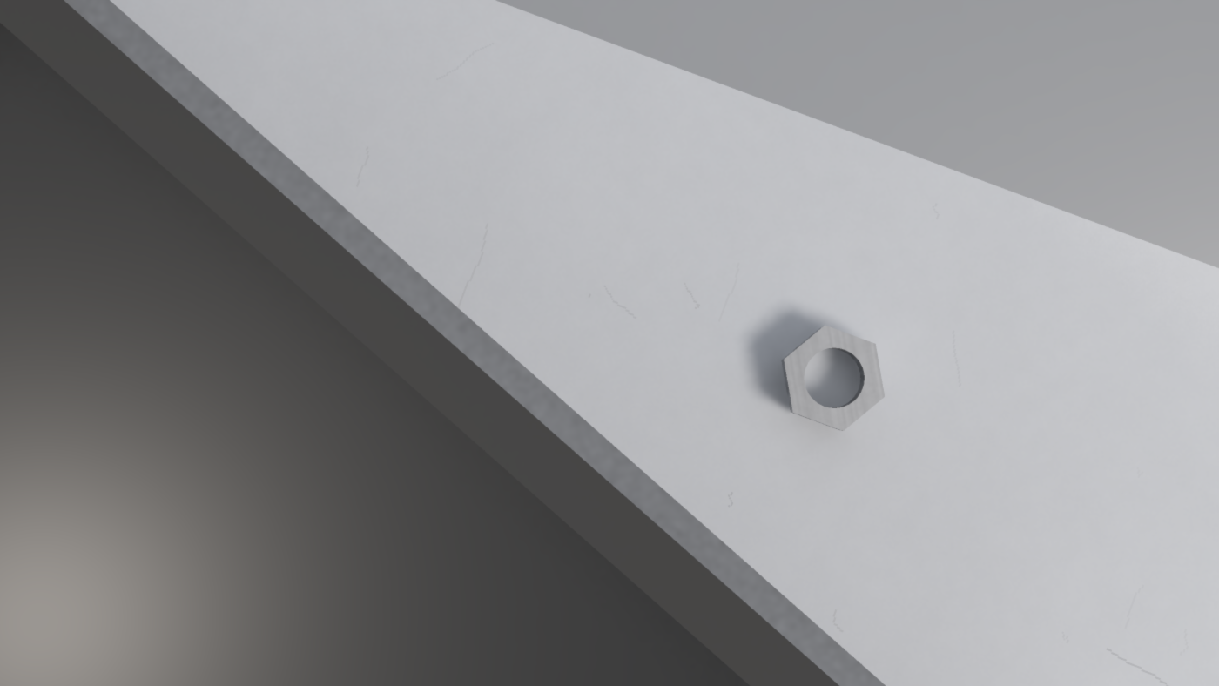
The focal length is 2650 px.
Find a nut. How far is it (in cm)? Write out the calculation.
Pixel: (865, 364)
Endpoints: (783, 359), (883, 396)
Apparent size = √((883 - 783)² + (396 - 359)²) = 107 px
Physical size ≈ 1.8 cm
Distance from the camera = focal length × physical size / apparent size = 2650 × 1.8 / 107 = 44.6 cm
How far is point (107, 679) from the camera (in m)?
0.461
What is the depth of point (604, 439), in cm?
45.3
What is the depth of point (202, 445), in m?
0.462
